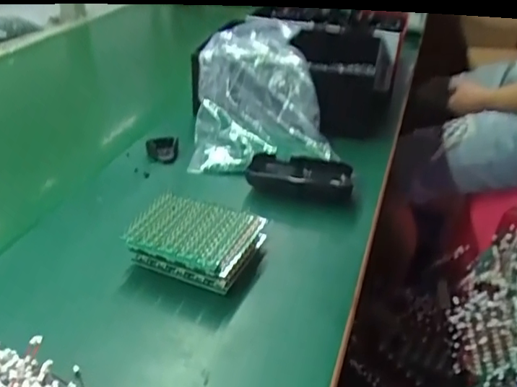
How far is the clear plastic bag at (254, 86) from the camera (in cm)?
64.6
